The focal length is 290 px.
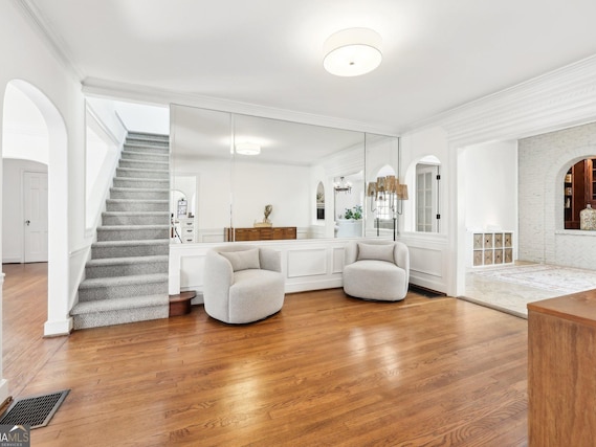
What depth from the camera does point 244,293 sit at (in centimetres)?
311

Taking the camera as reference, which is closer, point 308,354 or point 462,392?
point 462,392

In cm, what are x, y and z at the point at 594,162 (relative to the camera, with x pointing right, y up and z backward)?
(792, 162, -781)

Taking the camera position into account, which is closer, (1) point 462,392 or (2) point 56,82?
(1) point 462,392

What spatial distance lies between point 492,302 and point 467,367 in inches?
84.8

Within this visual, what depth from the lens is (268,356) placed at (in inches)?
97.3

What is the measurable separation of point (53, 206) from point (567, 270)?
28.9 ft

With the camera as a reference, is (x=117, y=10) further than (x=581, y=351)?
Yes

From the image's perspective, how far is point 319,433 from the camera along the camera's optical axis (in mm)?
1590

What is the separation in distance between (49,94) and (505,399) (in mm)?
4199

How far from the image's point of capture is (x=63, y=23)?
92.9 inches

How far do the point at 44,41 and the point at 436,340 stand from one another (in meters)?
4.31

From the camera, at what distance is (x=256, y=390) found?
198cm

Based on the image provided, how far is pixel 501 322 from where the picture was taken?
3.23m

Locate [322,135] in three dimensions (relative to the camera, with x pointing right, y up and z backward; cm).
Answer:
(39, 141, -470)

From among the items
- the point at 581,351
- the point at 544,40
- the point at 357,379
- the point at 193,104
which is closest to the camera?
the point at 581,351

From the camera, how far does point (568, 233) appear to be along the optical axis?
21.9 feet

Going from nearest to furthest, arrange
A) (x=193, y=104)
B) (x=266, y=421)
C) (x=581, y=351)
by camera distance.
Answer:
(x=581, y=351)
(x=266, y=421)
(x=193, y=104)

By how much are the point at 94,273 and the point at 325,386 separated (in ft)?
10.6

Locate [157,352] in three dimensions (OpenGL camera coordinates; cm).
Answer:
(-123, -113, -256)

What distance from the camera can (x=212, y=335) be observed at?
9.54 ft

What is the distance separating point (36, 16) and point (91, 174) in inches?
127

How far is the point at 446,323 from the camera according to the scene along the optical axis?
3207 mm
